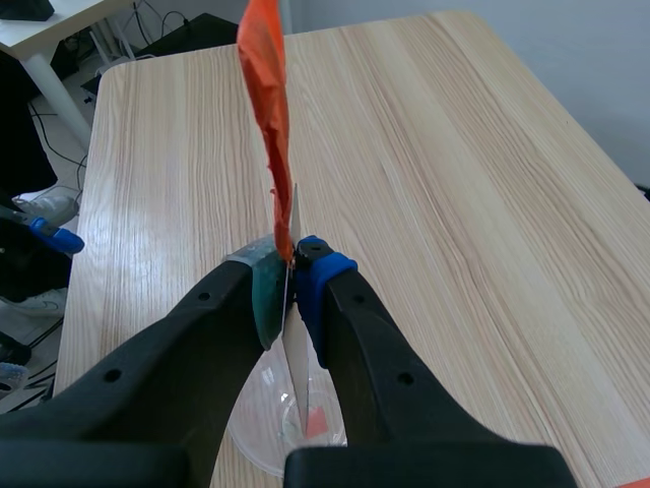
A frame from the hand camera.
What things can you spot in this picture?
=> Table, gripper, orange strip, clear round container, cables, shoes
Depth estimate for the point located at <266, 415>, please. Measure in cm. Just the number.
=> 31.2
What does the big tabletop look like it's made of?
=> It looks like wood, or a laminate with a pale wood grain.
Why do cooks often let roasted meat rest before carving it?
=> Resting helps the meat keep more of its juices when it is cut.
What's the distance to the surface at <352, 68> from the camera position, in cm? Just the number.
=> 58.0
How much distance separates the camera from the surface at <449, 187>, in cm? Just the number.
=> 45.1
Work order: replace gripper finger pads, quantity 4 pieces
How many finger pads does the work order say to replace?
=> The work order says to replace 4 pieces.
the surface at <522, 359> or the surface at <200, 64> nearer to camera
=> surface at <522, 359>
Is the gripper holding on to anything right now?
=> Yes, a thin orange strip appears to be pinched between its fingertips.
